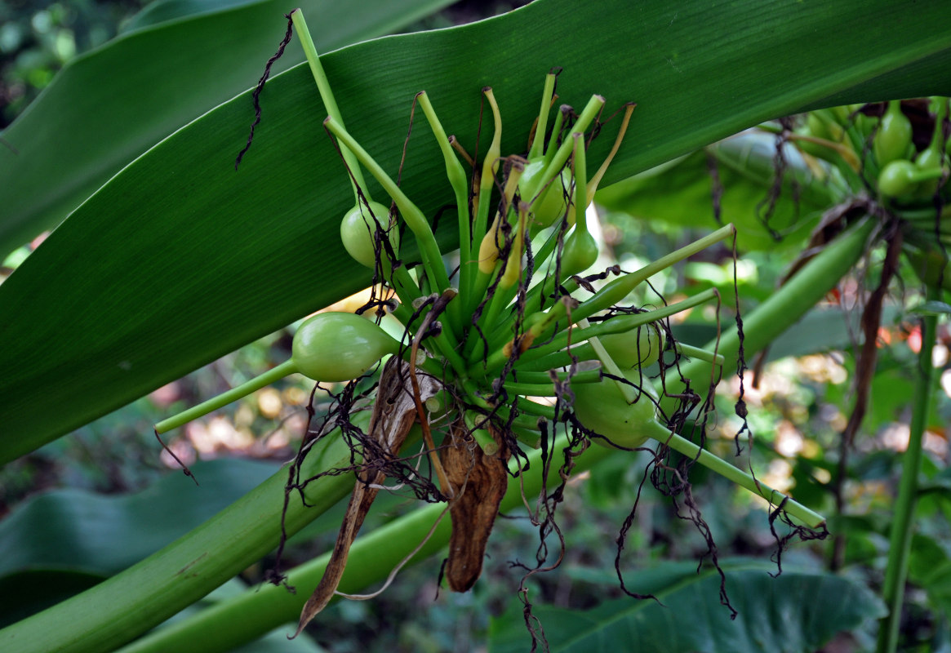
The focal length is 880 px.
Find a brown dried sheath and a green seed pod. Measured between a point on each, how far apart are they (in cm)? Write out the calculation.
Brown dried sheath: pixel (363, 495), depth ≈ 32.6 cm
Green seed pod: pixel (339, 346), depth ≈ 30.8 cm
Offset across the image ≈ 5.6 cm
Depth offset = 32.6 - 30.8 = 1.8 cm
Total distance = √(offset across the image² + depth offset²) = √(5.6² + 1.8²) = 5.9 cm
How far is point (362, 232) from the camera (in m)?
0.327
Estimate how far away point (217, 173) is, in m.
0.346
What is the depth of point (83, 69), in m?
0.451
